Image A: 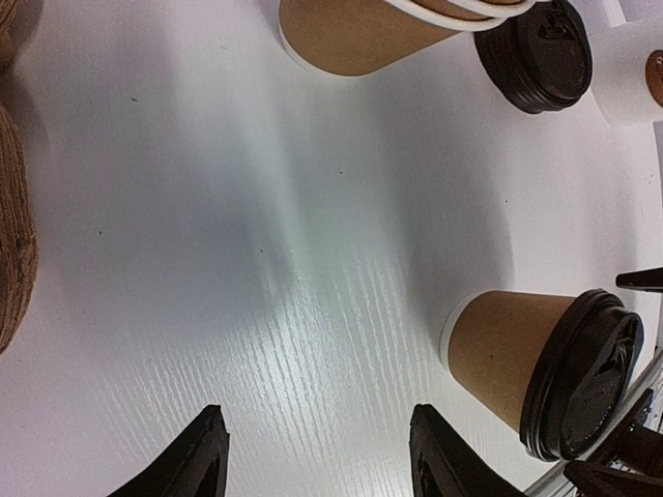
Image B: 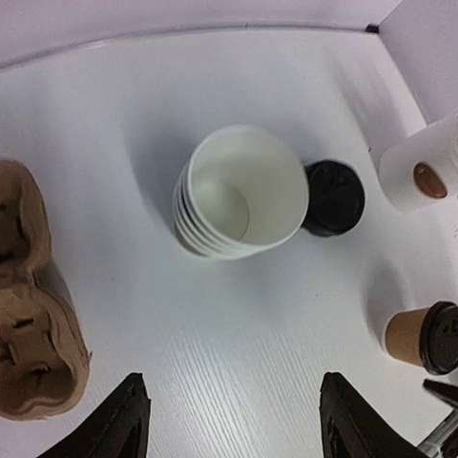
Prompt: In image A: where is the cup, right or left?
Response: right

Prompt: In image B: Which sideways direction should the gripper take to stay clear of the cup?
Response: left

